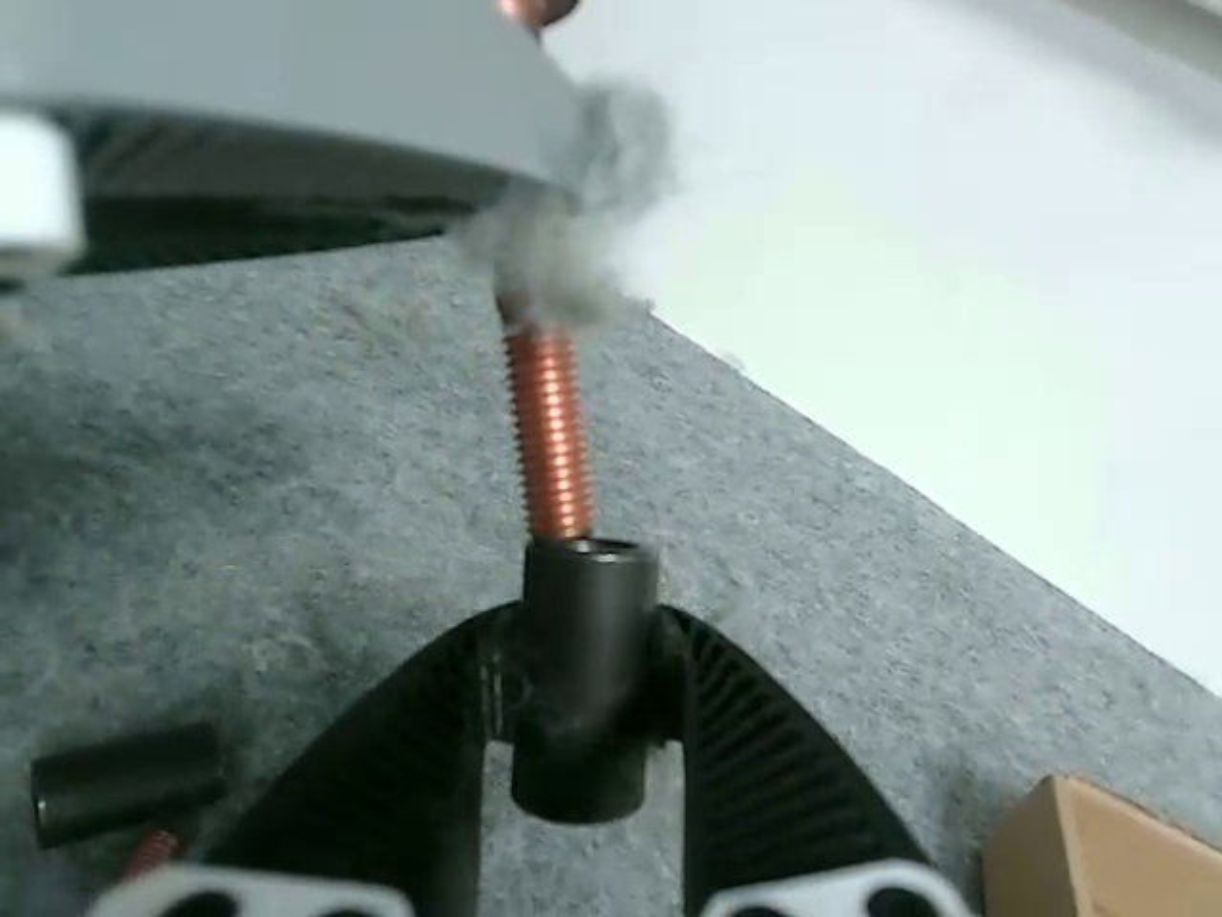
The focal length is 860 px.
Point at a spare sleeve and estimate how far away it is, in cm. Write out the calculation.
Position in the image: (126, 778)
Endpoints: (115, 738), (137, 827)
Size in pixels = √((137 − 115)² + (827 − 738)²) = 92 px
Real size ≈ 2.0 cm
Distance = focal length × real size / size in pixels = 860 × 2.0 / 92 = 18.7 cm
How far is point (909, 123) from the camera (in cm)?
40.1
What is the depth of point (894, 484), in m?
0.46
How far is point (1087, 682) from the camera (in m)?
0.38
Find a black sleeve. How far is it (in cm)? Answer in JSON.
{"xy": [583, 610], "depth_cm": 10.9}
